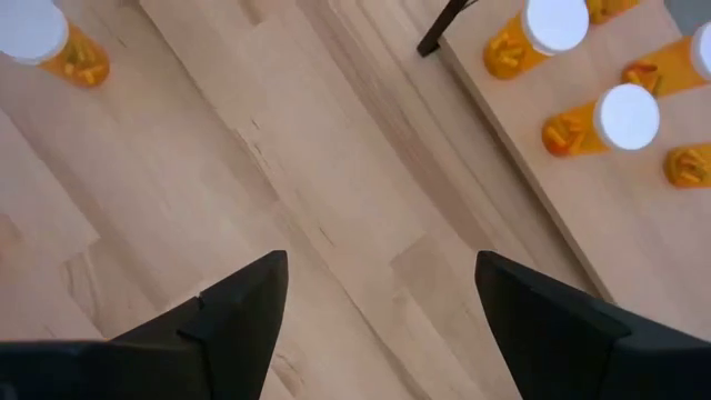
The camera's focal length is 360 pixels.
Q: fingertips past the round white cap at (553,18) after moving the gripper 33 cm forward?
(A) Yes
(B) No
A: (A) Yes
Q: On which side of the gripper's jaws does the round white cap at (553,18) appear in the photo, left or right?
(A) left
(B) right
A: (B) right
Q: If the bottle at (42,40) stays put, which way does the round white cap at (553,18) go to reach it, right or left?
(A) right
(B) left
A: (B) left
